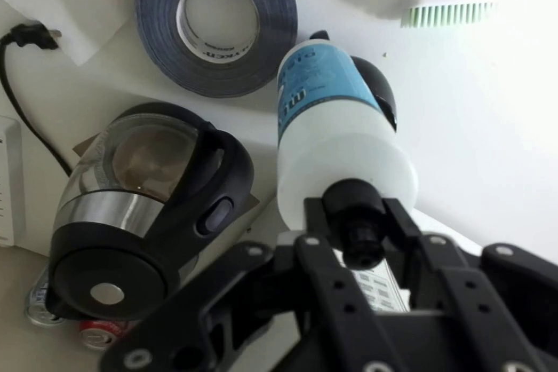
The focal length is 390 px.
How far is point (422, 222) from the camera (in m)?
0.540
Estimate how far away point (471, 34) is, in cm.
42.8
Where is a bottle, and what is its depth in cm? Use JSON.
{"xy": [338, 147], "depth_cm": 17.3}
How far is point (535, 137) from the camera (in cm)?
50.4
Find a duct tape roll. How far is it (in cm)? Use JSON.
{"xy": [222, 68], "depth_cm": 39.9}
